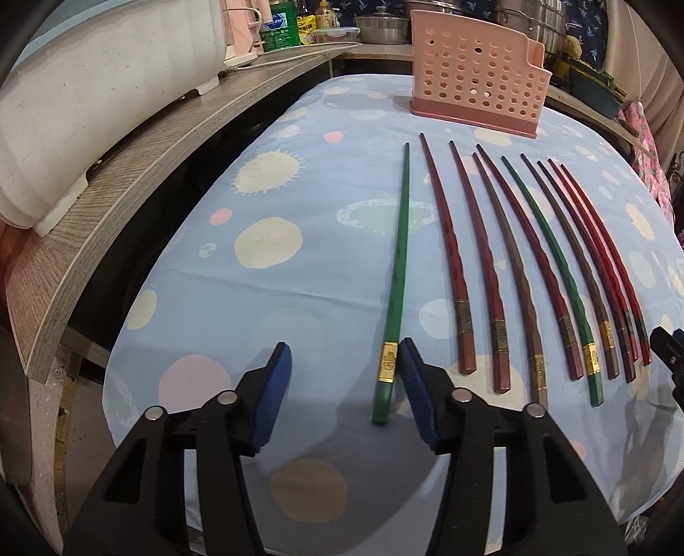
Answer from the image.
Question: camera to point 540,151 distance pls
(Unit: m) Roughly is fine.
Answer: 0.23 metres

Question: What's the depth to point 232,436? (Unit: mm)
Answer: 61 millimetres

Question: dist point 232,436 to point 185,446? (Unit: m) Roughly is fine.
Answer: 0.02 metres

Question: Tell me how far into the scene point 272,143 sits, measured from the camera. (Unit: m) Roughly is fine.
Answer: 0.25 metres

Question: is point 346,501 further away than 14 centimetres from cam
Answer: no

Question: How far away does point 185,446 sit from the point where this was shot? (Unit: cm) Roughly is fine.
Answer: 6 centimetres

